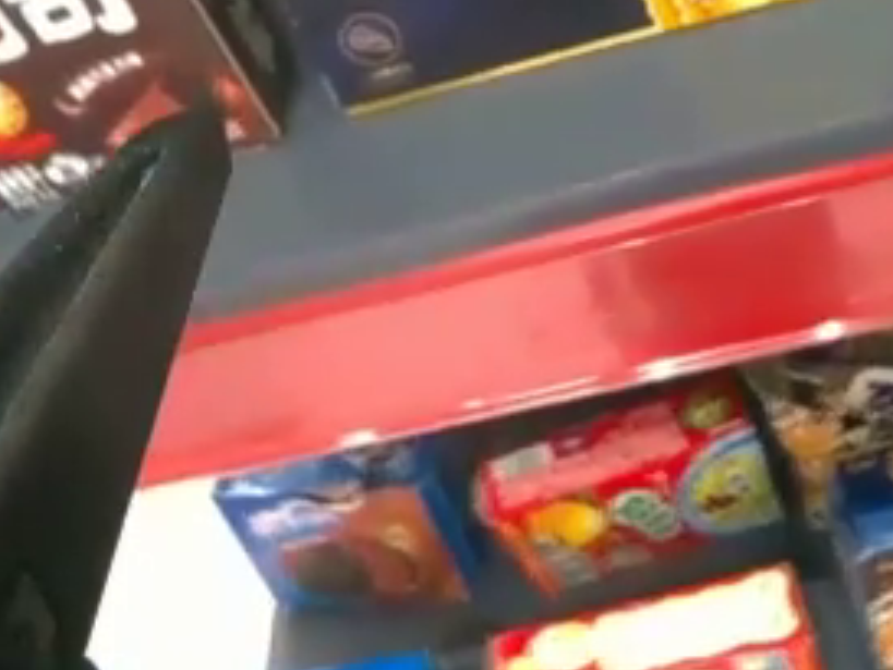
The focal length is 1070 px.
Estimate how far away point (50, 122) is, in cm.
31.0
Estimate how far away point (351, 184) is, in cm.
29.3
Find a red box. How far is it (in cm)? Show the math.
Location: (642, 482)
Opposite edges: (494, 530), (758, 442)
Size in pixels = sqrt((758 - 494)^2 + (530 - 442)^2) = 278 px
Real size ≈ 15.9 cm
Depth = focal length * real size / size in pixels = 1070 * 15.9 / 278 = 61.2 cm
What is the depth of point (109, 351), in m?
0.094
